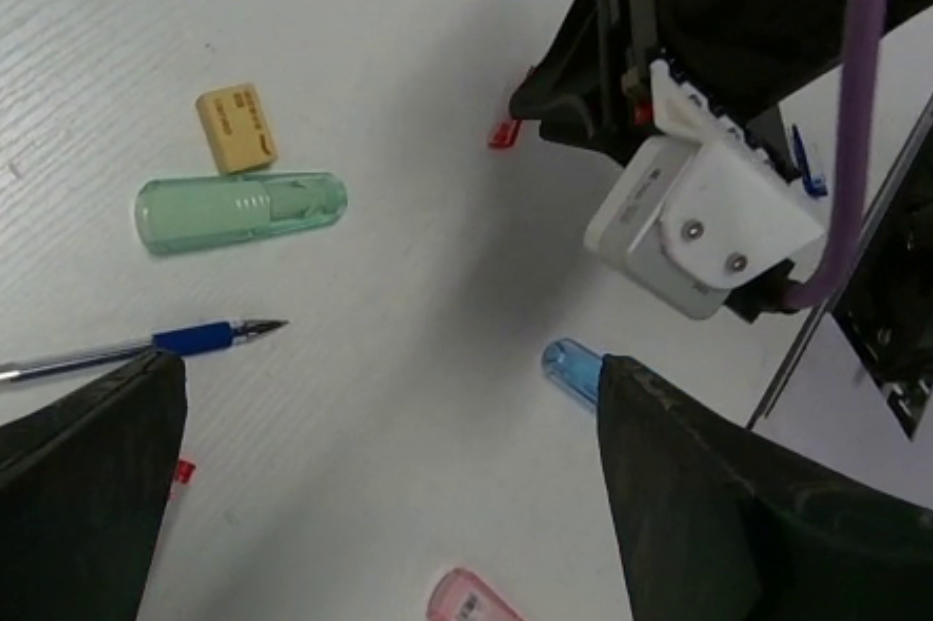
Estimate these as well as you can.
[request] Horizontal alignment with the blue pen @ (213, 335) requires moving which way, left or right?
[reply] left
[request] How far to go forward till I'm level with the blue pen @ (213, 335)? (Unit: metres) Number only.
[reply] 0.10
